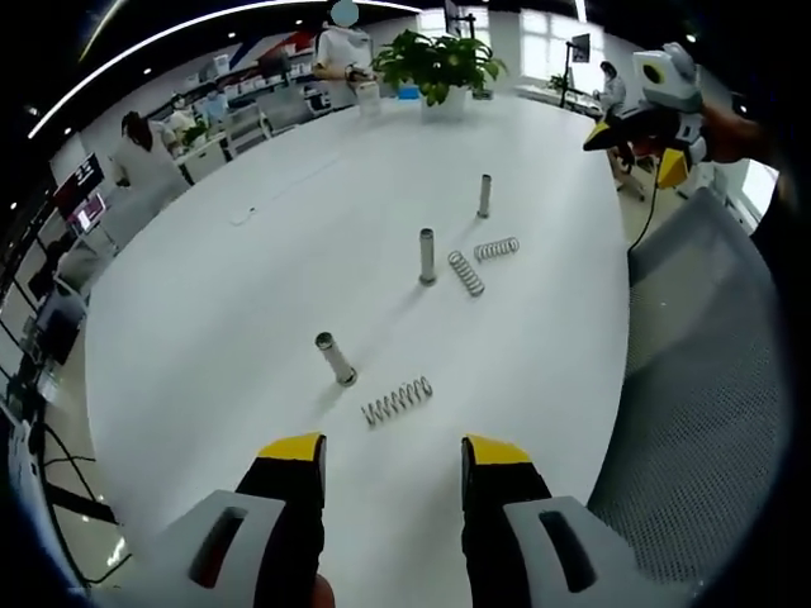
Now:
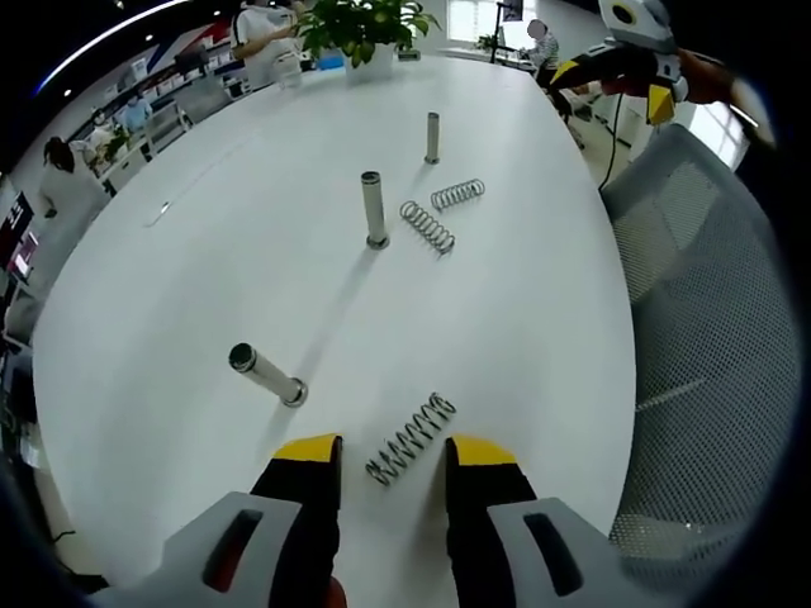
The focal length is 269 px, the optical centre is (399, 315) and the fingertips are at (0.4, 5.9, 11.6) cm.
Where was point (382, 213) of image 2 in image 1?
[432, 259]
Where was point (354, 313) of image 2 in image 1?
[400, 330]
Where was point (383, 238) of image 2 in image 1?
[432, 278]
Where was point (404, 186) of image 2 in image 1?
[456, 236]
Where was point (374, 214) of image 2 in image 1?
[427, 259]
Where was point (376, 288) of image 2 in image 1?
[421, 314]
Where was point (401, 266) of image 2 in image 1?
[443, 302]
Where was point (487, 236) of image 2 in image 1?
[513, 287]
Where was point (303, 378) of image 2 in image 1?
[356, 368]
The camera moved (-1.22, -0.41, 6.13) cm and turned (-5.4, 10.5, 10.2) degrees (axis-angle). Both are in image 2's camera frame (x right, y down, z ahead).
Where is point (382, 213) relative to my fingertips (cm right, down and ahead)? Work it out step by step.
Same point in image 1: (432, 259)
Lens distortion: too large to triangulate
Estimated depth ≈ 16.9 cm
Right of the camera ≈ -1.1 cm
Down from the camera ≈ -6.8 cm
From the fingertips = (right, down, depth) − fingertips = (-1.1, -6.8, 16.9) − (0.4, 5.9, 11.6) = (-1.5, -12.7, 5.3) cm
Between the fingers? no
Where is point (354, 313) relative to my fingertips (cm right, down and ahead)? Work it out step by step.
Same point in image 1: (400, 330)
Lens distortion: small
Corrected for the turn = (400, 330) rotated by (5.4, -10.5, -10.2) degrees = (351, 309)
Parallax in y = 309 − 313 = -4 px, too small to triangulate
Estimated depth ≈ 16.5 cm
Right of the camera = (x − centre x) × depth / focal length = (354 − 399) × 16.5 / 269 = -2.8 cm
Down from the camera = (y − centre y) × depth / focal length = (313 − 315) × 16.5 / 269 = -0.1 cm
From the fingertips = (right, down, depth) − fingertips = (-2.8, -0.1, 16.5) − (0.4, 5.9, 11.6) = (-3.2, -6.0, 4.9) cm
Between the fingers? no
